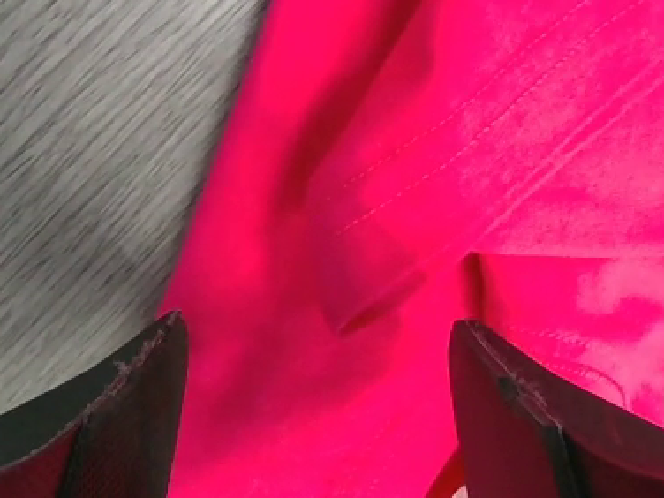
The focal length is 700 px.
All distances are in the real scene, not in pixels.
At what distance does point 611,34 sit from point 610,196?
39 mm

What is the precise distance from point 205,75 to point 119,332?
6.0 cm

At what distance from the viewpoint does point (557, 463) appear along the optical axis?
82 mm

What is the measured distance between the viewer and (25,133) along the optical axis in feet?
0.443

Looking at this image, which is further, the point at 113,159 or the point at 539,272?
the point at 539,272

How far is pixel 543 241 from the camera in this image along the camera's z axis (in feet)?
0.516

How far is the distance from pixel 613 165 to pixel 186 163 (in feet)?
0.322

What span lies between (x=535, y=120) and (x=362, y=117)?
1.40 inches

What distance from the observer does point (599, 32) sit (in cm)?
14.2

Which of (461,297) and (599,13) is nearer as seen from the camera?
(599,13)

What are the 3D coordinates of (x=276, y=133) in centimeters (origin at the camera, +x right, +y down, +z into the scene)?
(-1.2, -2.5, 15.0)

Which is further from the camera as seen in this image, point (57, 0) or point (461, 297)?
point (461, 297)

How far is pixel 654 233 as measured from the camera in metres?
0.168

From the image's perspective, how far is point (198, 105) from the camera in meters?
0.147

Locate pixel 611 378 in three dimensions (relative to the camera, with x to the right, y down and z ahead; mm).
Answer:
(72, 33, 177)

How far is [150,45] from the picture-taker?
13.9 cm

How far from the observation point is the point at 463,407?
135 mm

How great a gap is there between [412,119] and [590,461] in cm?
8.1

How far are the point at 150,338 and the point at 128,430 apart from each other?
2.8 cm

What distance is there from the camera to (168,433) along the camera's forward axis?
131 millimetres

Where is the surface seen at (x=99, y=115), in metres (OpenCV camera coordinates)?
(-0.047, -0.027, 0.139)
